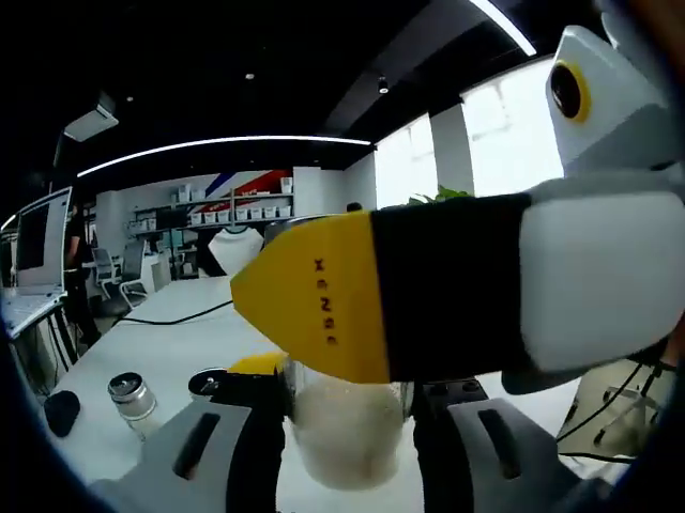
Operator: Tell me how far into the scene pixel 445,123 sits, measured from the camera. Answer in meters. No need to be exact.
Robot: The camera is 2.43 m from pixel 445,123.
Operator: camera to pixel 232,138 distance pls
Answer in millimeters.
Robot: Estimated at 2833 mm.
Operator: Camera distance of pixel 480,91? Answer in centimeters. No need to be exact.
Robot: I'd say 185 cm.
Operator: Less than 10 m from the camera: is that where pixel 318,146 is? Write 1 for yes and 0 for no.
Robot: 1
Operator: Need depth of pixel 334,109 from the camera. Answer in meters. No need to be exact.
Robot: It's about 2.87 m away.
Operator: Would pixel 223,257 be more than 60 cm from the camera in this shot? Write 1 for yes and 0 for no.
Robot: 1
